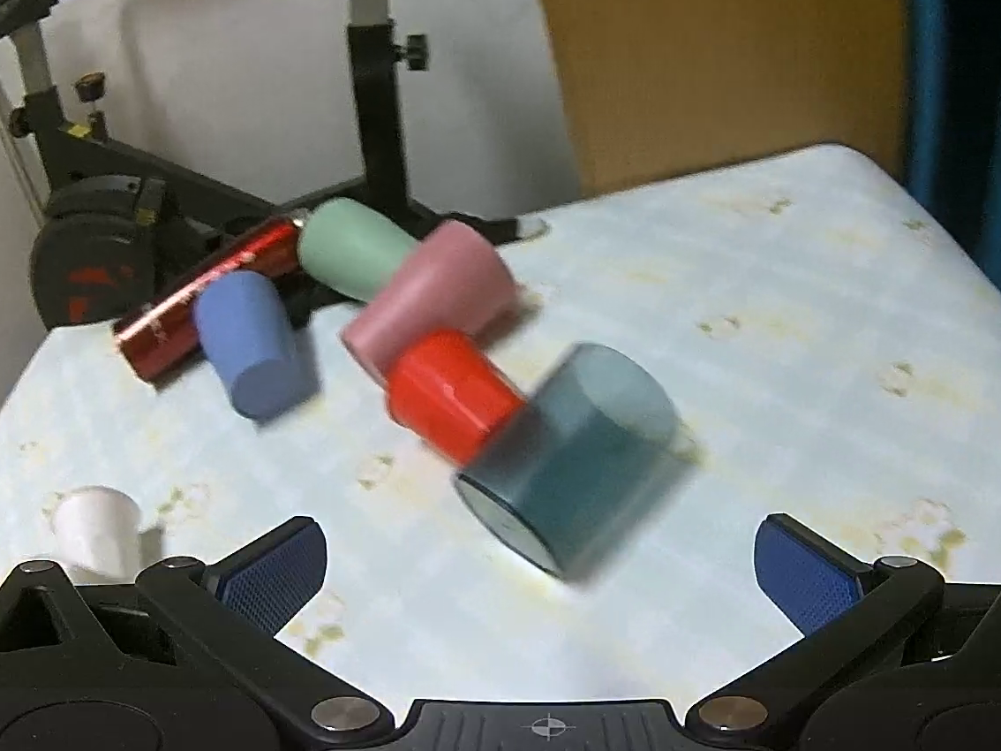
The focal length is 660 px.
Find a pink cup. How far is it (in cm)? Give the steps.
Position in the image: (431, 301)
Edge pixels: (365, 370), (498, 254)
Size in the image = √((498 - 365)² + (370 - 254)²) = 176 px
Actual size ≈ 10.8 cm
Depth = focal length × actual size / size in the image = 660 × 10.8 / 176 = 40.5 cm
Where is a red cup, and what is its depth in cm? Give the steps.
Position in the image: (453, 394)
Edge pixels: (413, 431), (487, 358)
Size in the image = √((487 - 413)² + (431 - 358)²) = 104 px
Actual size ≈ 5.5 cm
Depth = focal length × actual size / size in the image = 660 × 5.5 / 104 = 34.9 cm
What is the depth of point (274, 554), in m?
0.10
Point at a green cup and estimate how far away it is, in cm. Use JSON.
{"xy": [347, 248], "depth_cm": 45.9}
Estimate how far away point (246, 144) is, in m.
1.05
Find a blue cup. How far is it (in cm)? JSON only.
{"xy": [250, 341], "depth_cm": 40.6}
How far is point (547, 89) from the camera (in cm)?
106.3
